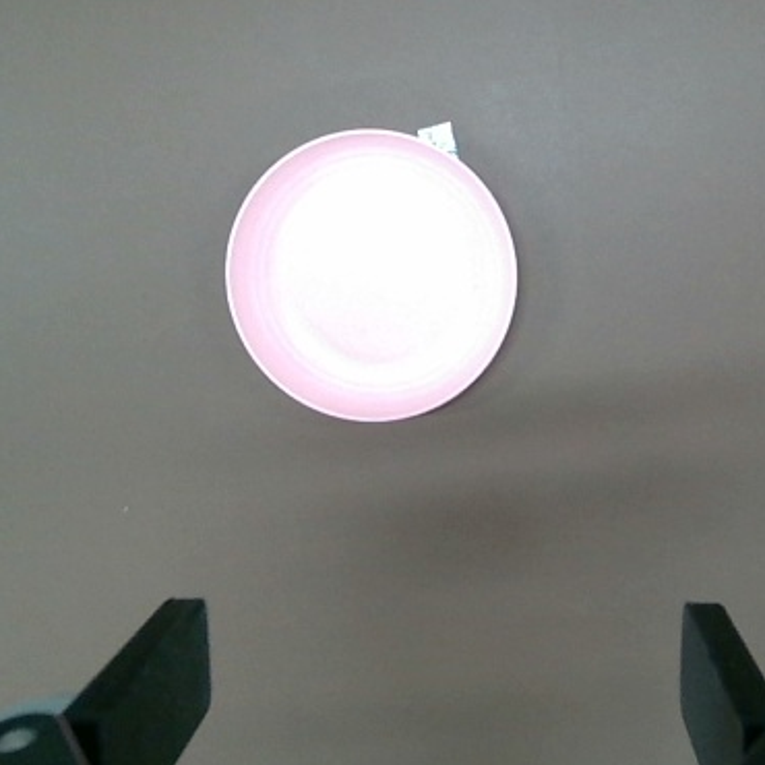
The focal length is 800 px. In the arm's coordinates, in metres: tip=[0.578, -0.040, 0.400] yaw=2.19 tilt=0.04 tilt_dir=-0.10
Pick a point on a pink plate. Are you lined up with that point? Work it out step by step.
Pink plate: pixel (371, 257)
Spot straight below the gripper: (500, 340)
Error right in the picture: about -0.088 m
Error up in the picture: about 0.058 m
Picture right, in the arm's axes = (cos(yaw), sin(yaw)) = (cos(2.19), sin(2.19)) = (-0.580, 0.814)
Picture up, in the arm's axes = (-sin(yaw), cos(yaw)) = (-0.814, -0.580)
Move = error right * picture right + error up * picture up = -0.088 * (-0.580, 0.814) + 0.058 * (-0.814, -0.580) = (0.004, -0.105) m
Target = tip + move = (0.578, -0.040) + (0.004, -0.105) = (0.582, -0.145) m
Distance to move = sqrt(0.004^2 + (-0.105)^2) = 0.105 m
Lined up (within 0.02 m)? 0.105 >= 0.02, so no
